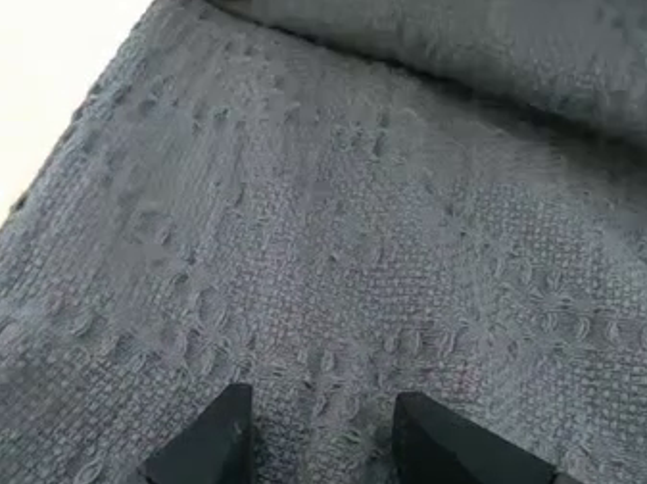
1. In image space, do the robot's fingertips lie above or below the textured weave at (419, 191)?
Below
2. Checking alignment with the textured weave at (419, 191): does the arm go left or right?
Right
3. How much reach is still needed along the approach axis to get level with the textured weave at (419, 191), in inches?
2 in
